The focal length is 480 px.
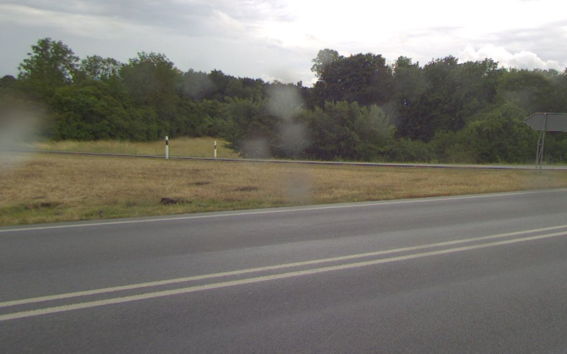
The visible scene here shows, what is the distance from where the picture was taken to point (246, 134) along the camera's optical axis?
46.1 meters

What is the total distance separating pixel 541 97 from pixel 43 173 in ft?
155

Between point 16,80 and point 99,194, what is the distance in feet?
176

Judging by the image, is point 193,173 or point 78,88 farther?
point 78,88

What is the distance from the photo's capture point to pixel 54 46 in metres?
69.0

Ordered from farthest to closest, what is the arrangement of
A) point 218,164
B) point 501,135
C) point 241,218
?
point 501,135 > point 218,164 > point 241,218

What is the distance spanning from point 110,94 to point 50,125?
10279 mm

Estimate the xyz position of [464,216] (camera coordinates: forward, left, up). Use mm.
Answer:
(8878, -3349, -695)

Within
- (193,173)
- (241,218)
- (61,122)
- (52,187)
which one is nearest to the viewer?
(241,218)

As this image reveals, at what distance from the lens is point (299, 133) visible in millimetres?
45636

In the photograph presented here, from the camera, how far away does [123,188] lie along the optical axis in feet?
41.0

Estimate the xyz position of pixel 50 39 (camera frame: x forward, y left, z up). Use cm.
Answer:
(7081, 3356, 1917)

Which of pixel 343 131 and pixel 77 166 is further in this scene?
pixel 343 131

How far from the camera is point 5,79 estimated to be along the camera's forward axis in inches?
2540

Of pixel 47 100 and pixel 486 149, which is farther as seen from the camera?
pixel 47 100

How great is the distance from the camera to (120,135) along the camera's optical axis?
199ft

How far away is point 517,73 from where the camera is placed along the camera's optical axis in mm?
49304

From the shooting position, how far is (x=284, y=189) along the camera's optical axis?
1325 centimetres

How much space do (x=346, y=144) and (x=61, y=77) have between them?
4531cm

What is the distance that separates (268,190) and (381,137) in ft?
116

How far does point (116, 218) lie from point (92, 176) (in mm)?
6492

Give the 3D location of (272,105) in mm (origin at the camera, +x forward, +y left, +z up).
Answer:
(45394, 1032, 6448)

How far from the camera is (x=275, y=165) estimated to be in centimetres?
1982
